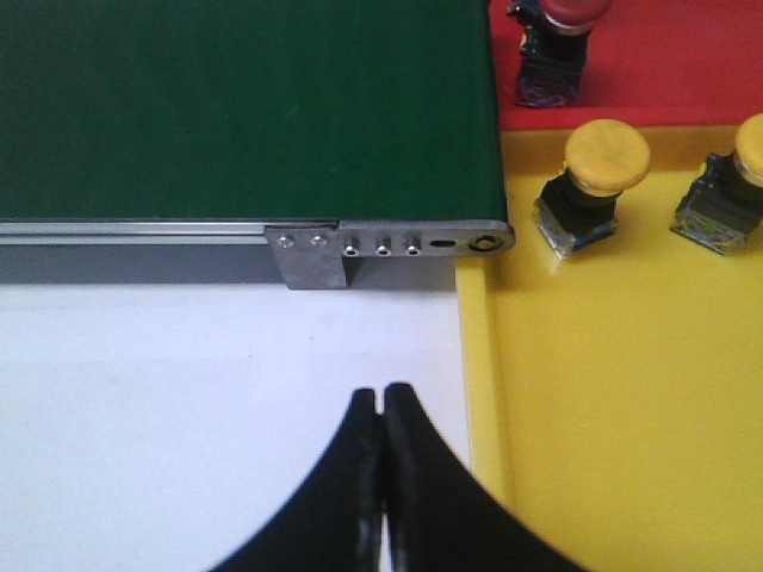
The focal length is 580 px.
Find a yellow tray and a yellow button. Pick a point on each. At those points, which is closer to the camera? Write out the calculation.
Yellow tray: at (615, 356), depth ≈ 30.3 cm
Yellow button: at (605, 151), depth ≈ 26.5 cm
Depths: 26.5 < 30.3
Closer to the camera: yellow button
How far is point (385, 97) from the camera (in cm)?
29.5
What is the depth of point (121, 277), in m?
0.338
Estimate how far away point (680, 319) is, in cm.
31.1
